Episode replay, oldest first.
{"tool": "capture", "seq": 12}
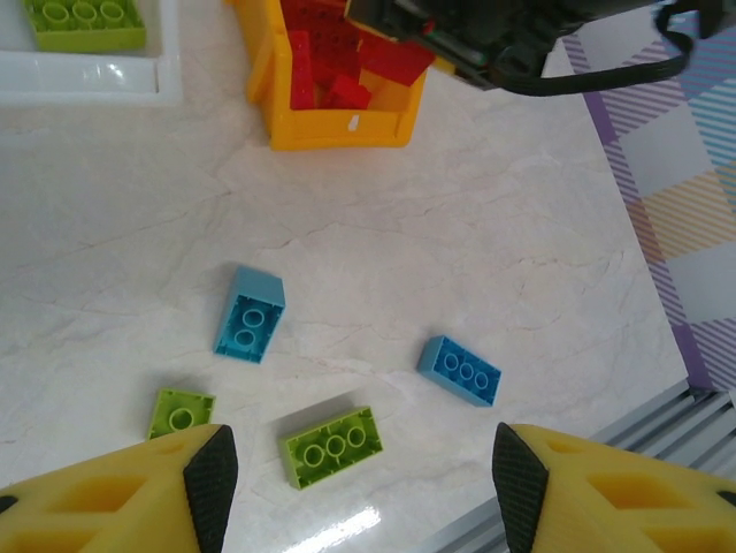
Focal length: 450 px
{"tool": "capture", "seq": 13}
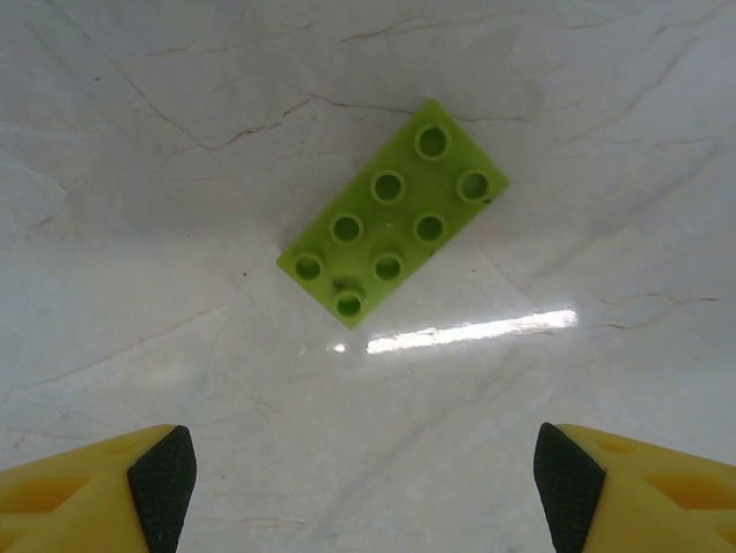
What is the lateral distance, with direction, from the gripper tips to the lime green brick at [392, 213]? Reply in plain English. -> I'd say 0.8 centimetres to the right.
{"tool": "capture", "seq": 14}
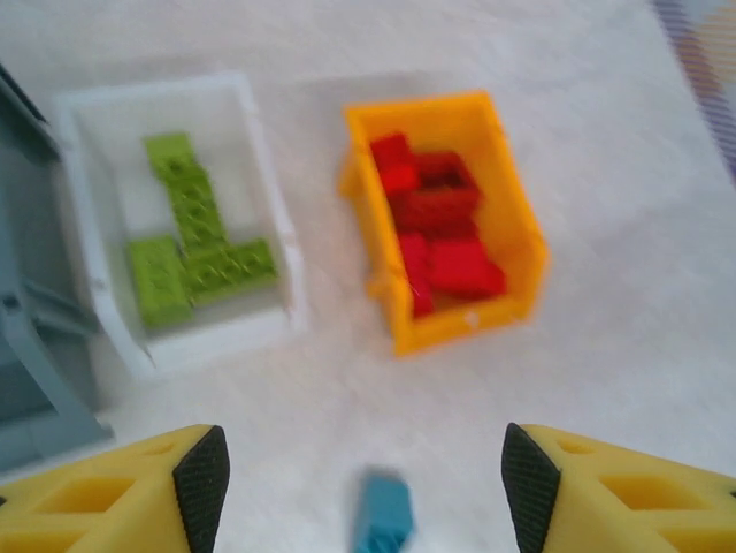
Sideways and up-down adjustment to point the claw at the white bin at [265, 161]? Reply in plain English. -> 6.2 centimetres to the left and 1.1 centimetres up in the gripper's frame.
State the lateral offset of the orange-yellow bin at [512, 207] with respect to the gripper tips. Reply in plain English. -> About 11.4 centimetres to the right, I think.
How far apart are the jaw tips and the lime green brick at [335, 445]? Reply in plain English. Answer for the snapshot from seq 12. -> Close to 22.0 centimetres.
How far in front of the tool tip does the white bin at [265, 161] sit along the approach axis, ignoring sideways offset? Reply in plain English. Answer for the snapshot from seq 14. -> Approximately 23.0 centimetres.
